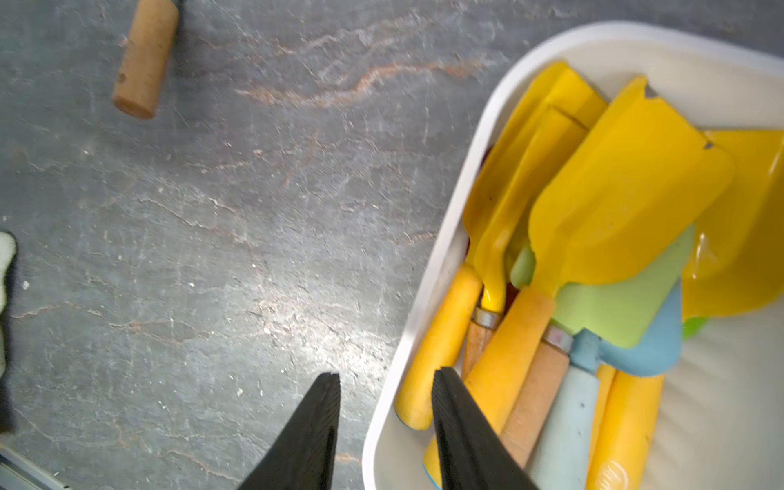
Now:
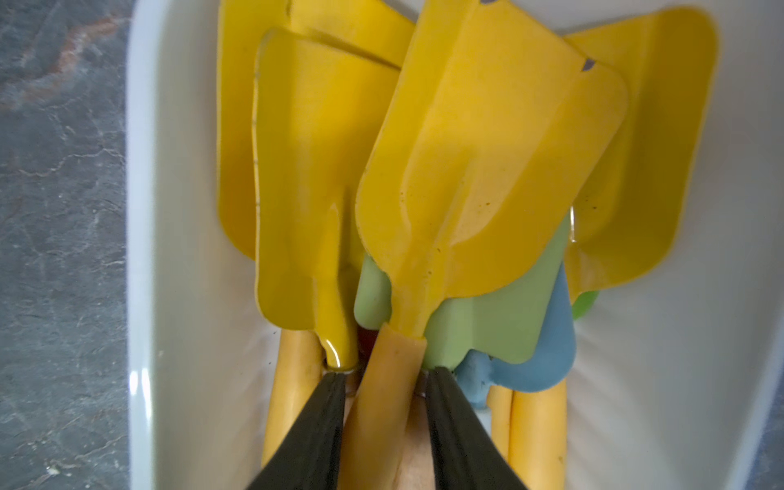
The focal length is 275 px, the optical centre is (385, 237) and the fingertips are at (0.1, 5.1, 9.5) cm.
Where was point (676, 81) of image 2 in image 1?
out of view
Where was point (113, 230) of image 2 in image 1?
[354, 189]
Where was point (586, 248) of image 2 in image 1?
[704, 283]
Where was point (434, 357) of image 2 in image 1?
[559, 319]
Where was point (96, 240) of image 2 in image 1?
[343, 192]
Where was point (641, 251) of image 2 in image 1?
[751, 294]
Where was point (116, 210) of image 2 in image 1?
[360, 177]
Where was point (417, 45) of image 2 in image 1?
[603, 118]
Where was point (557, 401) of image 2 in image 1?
[653, 389]
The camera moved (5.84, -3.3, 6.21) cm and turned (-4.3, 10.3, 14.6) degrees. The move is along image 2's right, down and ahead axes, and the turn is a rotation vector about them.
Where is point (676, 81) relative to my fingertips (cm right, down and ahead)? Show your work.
Match in image 1: out of view, so can't triangulate
Depth ≈ 7.7 cm
Right of the camera ≈ 8.2 cm
Down from the camera ≈ -4.1 cm
From the fingertips = (right, down, depth) − fingertips = (8.2, -4.1, 7.7) − (0.1, 5.1, 9.5) = (8.1, -9.2, -1.8) cm
Between the fingers? no
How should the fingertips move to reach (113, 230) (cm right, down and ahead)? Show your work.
Match in image 1: (354, 189)
Lens distortion: small
Corrected for the turn = (354, 189) rotated by (4.3, -10.3, -14.6) degrees = (287, 182)
Parallax in x = 287 − 113 = 174 px
Pixels from centre = 287 − 385 = -98 px
Depth = (focal length × move right − pixels from centre × move ahead) ÷ parallax = (275 × 5.84 − (-98) × 6.21) ÷ 174 = (1606 − (-608.58)) ÷ 174 = 2214.58 ÷ 174 = 12.7 cm
Right of the camera = (x − centre x) × depth ÷ focal length = (113 − 385) × 12.7 ÷ 275 = -12.6 cm
Down from the camera = (y − centre y) × depth ÷ focal length = (230 − 237) × 12.7 ÷ 275 = -0.3 cm
From the fingertips = (right, down, depth) − fingertips = (-12.6, -0.3, 12.7) − (0.1, 5.1, 9.5) = (-12.7, -5.4, 3.2) cm
Between the fingers? no
